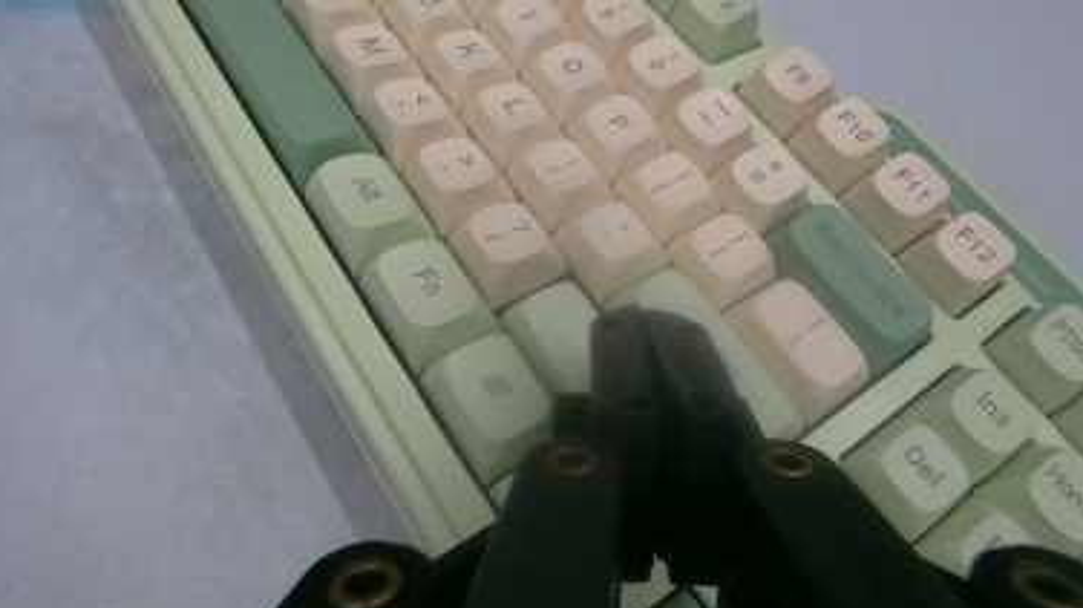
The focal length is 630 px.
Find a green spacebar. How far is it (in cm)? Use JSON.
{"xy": [312, 128], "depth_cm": 12.3}
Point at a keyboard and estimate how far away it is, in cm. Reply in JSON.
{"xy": [505, 165], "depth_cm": 13.1}
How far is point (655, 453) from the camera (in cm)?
7.7
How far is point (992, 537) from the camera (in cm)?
10.7
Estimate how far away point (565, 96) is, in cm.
14.0
